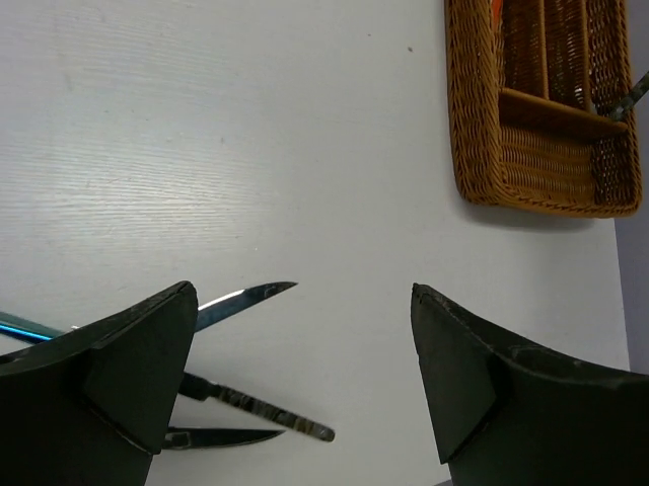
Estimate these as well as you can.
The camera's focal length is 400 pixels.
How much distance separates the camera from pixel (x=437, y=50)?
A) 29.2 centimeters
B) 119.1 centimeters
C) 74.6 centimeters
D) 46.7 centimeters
D) 46.7 centimeters
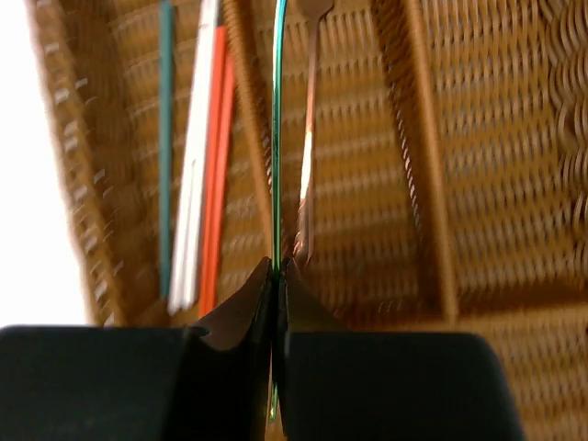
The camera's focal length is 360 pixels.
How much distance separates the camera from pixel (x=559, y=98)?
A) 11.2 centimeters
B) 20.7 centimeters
B) 20.7 centimeters
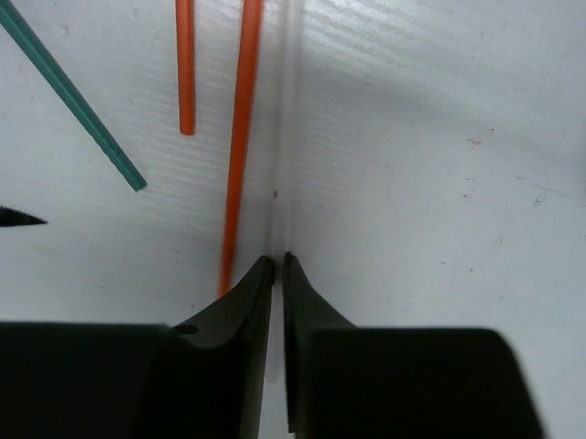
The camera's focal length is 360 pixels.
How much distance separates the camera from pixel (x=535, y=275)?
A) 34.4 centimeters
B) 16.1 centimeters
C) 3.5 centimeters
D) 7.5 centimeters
B) 16.1 centimeters
